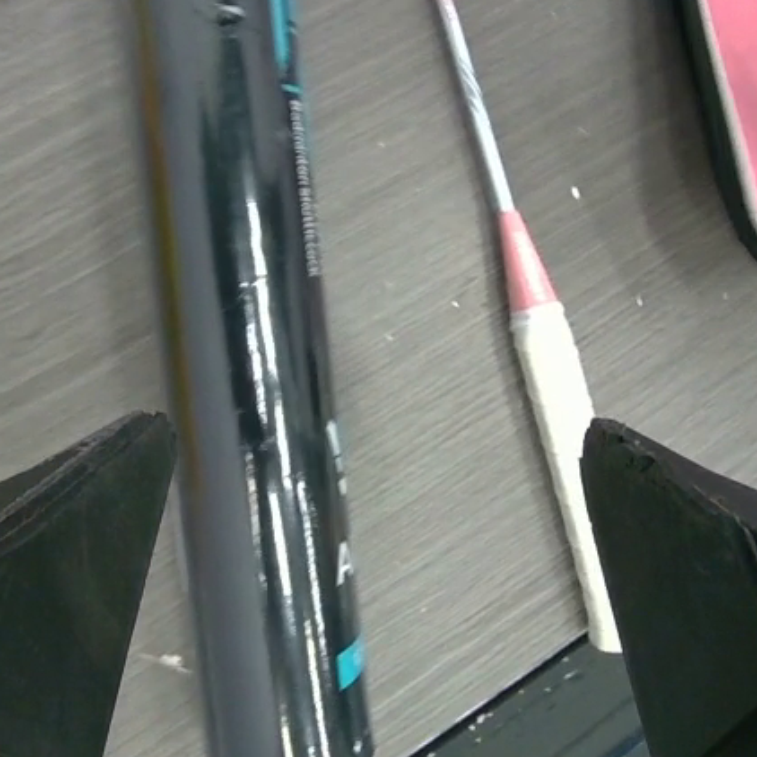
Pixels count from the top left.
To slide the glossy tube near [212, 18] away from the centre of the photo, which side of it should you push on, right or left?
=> right
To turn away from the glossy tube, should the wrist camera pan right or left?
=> right
